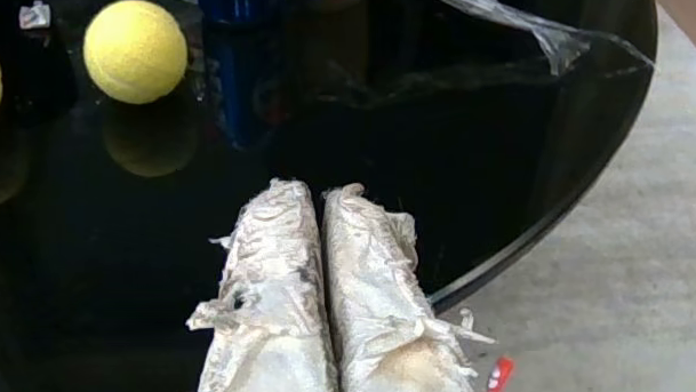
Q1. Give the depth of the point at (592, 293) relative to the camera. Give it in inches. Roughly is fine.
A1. 37 in, roughly.

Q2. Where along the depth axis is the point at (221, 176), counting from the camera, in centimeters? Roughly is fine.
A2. Maybe 44 cm.

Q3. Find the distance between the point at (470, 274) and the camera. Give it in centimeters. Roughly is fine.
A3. Estimated at 39 cm.

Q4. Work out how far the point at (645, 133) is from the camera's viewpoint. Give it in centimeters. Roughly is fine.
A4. The depth is 118 cm.

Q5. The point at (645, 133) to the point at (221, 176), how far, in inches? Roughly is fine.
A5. It comes to 36 in.

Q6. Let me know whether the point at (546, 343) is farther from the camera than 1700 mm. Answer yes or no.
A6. no

